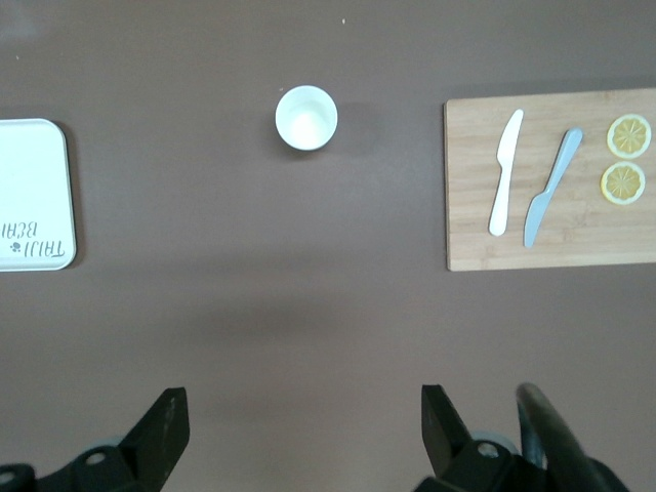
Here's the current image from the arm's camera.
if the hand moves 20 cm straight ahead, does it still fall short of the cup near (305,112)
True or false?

true

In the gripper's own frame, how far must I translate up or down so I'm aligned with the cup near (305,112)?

19.7 cm up

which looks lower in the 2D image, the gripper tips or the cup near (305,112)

the gripper tips

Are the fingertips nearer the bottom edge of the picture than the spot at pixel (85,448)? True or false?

false

